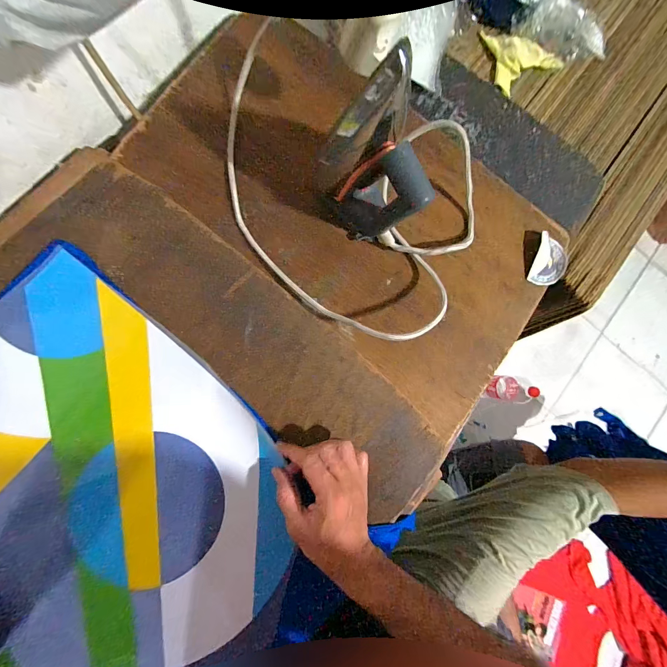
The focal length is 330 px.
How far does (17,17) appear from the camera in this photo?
0.669ft

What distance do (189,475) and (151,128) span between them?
446 millimetres

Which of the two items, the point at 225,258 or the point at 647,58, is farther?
the point at 647,58

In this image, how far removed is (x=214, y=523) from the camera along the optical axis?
0.394m

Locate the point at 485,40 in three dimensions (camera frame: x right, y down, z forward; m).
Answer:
(0.221, -0.426, 0.484)

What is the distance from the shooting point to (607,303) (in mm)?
1430

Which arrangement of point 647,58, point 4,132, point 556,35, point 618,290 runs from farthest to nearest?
point 618,290
point 647,58
point 556,35
point 4,132

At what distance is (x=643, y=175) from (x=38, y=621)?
98.7 cm

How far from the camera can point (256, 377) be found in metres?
0.413

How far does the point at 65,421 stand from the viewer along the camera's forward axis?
0.395 meters

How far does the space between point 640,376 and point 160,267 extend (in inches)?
69.63

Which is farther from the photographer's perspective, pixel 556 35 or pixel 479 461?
pixel 479 461

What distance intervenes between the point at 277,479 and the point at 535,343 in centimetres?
127.9

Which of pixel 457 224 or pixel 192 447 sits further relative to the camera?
pixel 457 224

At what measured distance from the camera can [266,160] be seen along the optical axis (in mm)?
442

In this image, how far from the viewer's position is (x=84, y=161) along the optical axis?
1.404ft

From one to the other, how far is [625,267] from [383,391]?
1.574 meters

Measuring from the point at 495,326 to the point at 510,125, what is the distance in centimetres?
28.8

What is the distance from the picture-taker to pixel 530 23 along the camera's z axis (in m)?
0.479

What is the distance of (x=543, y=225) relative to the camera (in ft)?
1.524

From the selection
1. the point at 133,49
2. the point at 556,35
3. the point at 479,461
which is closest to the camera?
the point at 133,49

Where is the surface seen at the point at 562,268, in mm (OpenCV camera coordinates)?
(318, -90, 464)

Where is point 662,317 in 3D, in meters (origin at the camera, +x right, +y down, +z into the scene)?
(1.320, -0.066, 1.339)
